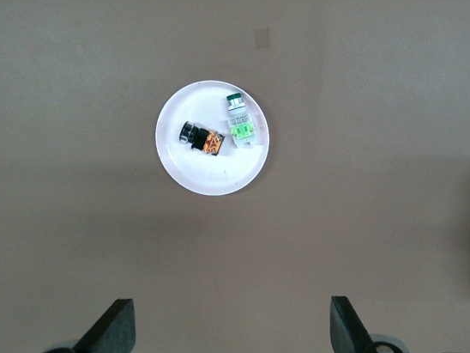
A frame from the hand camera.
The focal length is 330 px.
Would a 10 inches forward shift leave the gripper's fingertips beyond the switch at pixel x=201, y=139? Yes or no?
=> no
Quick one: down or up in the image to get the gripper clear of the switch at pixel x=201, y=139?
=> down
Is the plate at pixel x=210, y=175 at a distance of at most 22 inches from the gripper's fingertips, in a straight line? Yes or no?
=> yes
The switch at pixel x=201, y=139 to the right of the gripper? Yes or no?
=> no
